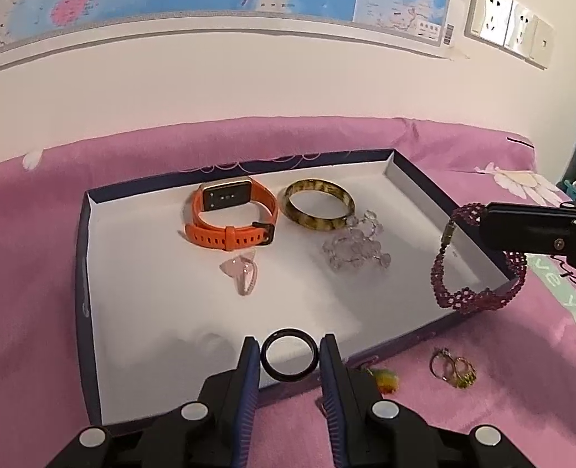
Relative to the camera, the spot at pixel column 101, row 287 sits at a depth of 198 mm.
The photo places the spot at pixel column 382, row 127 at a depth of 391 mm.
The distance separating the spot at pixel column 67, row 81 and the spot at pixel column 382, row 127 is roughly 348 mm.
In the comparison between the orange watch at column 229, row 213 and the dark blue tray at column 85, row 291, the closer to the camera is the dark blue tray.
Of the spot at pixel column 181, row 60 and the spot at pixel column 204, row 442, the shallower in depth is the spot at pixel column 204, row 442.
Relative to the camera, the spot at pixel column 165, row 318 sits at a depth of 190 mm.
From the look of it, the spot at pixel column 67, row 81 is 241 mm from the camera.
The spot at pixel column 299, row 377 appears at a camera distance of 123 mm.
